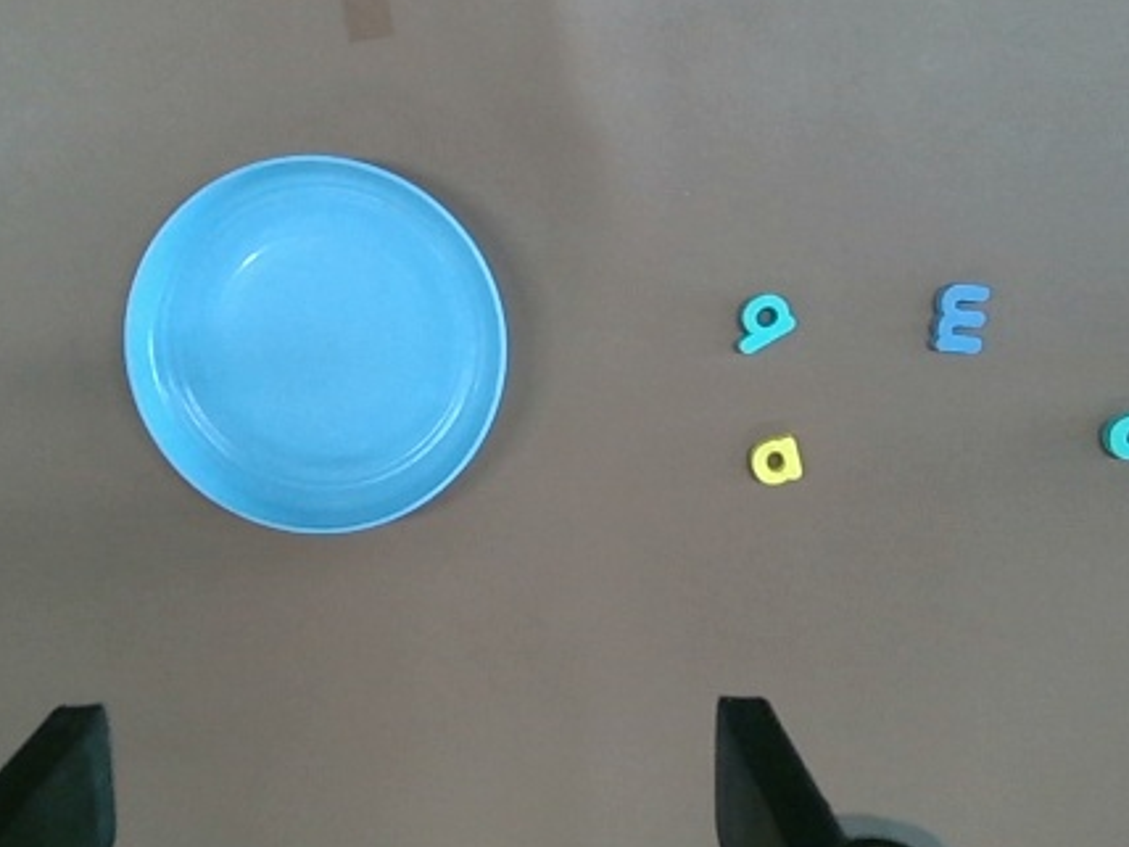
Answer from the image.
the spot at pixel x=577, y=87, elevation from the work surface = 0 cm
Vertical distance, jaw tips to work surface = 39 cm
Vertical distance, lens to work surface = 54 cm
